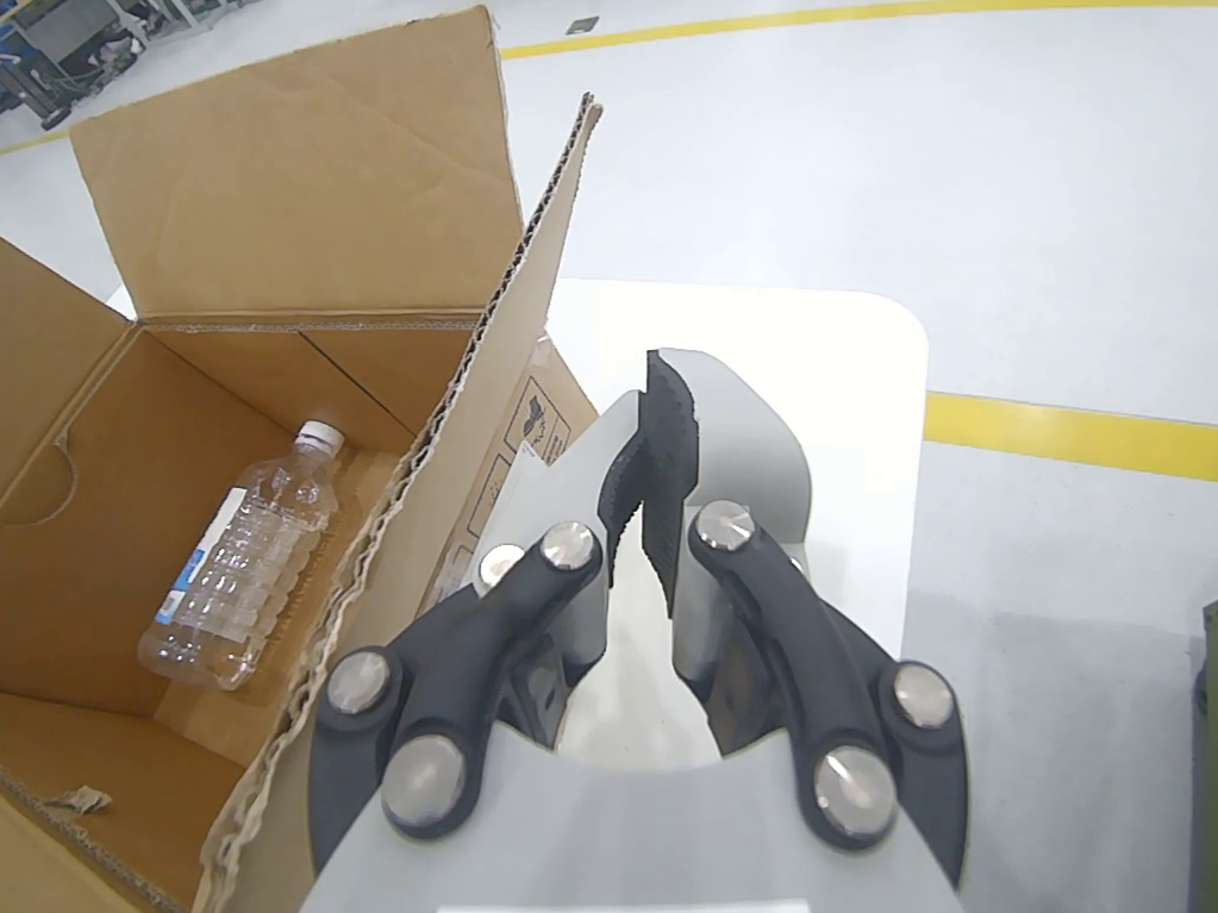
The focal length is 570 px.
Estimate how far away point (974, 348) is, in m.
1.027
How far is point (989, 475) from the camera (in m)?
0.898
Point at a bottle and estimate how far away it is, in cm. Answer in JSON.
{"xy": [216, 619], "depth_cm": 35.1}
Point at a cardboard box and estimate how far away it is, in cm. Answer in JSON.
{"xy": [311, 226], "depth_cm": 28.1}
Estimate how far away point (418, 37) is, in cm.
22.3
